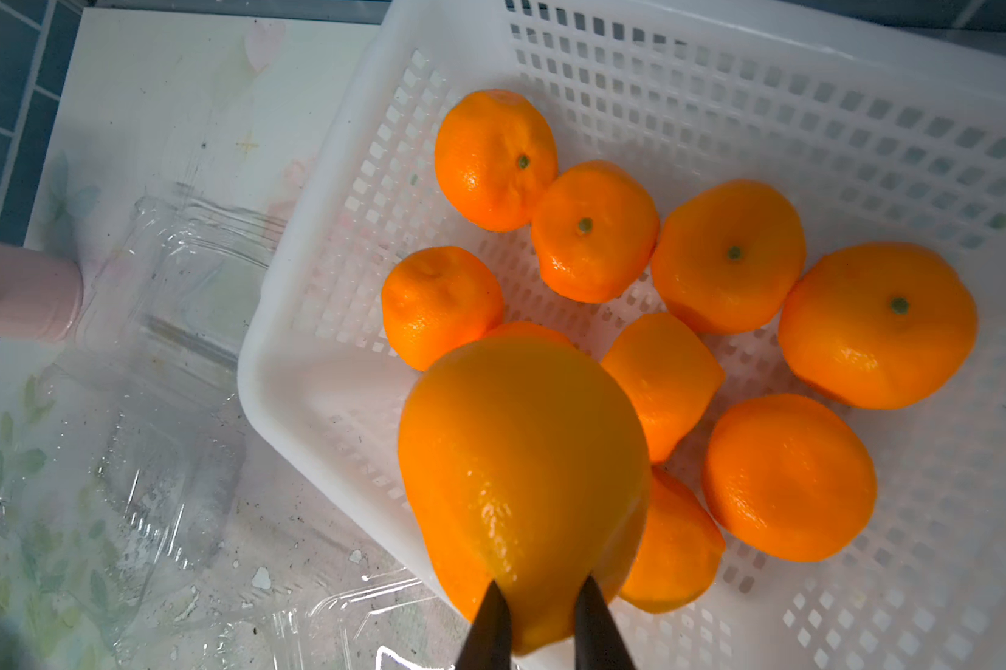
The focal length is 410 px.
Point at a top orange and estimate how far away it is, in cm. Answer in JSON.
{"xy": [496, 161], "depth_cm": 23.6}
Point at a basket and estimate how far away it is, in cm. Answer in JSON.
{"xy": [925, 141], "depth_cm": 16.8}
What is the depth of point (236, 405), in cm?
38.5
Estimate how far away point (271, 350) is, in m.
0.234
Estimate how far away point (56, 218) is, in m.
0.502
